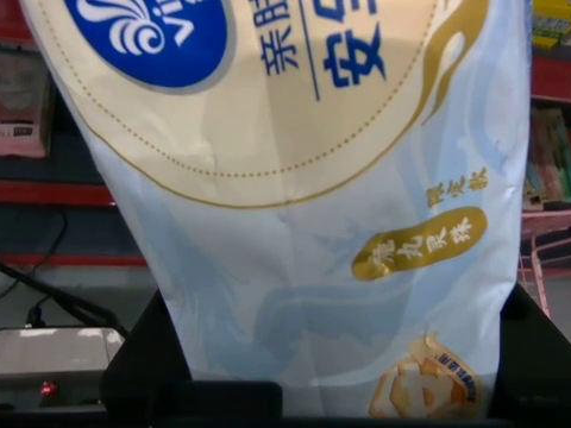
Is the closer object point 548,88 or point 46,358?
point 548,88

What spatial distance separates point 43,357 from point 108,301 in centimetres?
22.1

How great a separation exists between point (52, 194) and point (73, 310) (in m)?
0.500

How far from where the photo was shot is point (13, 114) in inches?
26.09

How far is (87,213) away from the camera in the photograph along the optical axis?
1048mm

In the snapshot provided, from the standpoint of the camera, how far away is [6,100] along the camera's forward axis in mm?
668

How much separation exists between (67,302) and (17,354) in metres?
0.192

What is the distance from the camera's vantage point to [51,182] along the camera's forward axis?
680 millimetres

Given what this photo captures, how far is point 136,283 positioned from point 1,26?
893 millimetres

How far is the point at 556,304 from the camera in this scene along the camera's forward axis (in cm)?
130.0

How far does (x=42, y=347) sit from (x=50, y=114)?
0.553m

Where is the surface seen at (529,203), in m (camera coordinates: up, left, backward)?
(0.020, -0.504, -0.782)

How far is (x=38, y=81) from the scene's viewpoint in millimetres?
685

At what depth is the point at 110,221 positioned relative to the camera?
1.054m

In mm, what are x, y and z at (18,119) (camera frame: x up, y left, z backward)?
(158, 447, -661)

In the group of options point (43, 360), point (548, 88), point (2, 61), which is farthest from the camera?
point (43, 360)

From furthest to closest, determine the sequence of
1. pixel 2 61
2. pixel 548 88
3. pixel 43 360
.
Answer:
pixel 43 360 > pixel 2 61 > pixel 548 88

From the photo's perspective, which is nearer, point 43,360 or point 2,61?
point 2,61

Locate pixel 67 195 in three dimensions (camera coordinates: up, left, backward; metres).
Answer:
(0.032, 0.385, -0.695)

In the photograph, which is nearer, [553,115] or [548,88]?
[548,88]

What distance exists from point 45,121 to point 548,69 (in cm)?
73.4

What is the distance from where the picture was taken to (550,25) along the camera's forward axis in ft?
1.132

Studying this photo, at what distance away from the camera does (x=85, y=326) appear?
98.1 cm
